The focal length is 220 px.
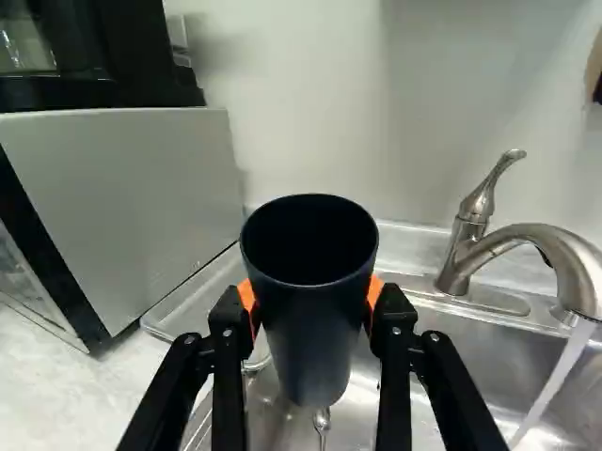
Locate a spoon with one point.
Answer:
[321, 423]

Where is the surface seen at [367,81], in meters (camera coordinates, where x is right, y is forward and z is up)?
(0.107, 0.416, 0.287)

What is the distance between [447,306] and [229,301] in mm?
414

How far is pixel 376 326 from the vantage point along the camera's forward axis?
129mm

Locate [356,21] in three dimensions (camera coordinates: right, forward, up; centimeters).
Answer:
(8.1, 37.9, 36.9)

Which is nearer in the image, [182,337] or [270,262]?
[182,337]

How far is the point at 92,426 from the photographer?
249 millimetres

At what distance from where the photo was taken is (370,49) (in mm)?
392

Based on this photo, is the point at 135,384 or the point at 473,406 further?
the point at 135,384

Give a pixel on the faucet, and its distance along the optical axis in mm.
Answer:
(538, 242), 230 mm

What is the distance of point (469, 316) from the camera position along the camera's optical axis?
15.38 inches

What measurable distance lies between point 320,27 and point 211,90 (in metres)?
0.28

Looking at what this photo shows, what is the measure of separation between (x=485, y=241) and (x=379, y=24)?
393 millimetres

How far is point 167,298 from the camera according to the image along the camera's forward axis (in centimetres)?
39.7

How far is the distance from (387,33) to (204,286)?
1.878 feet

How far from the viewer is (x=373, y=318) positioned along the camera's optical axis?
5.23 inches

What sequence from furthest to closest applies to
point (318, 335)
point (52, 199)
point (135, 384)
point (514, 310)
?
1. point (514, 310)
2. point (135, 384)
3. point (52, 199)
4. point (318, 335)

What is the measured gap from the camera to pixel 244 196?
63.0 cm

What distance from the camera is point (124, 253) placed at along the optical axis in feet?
1.04

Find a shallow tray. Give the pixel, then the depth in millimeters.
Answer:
[192, 294], 436 millimeters

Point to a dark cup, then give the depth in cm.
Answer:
(310, 338), 12.0 cm
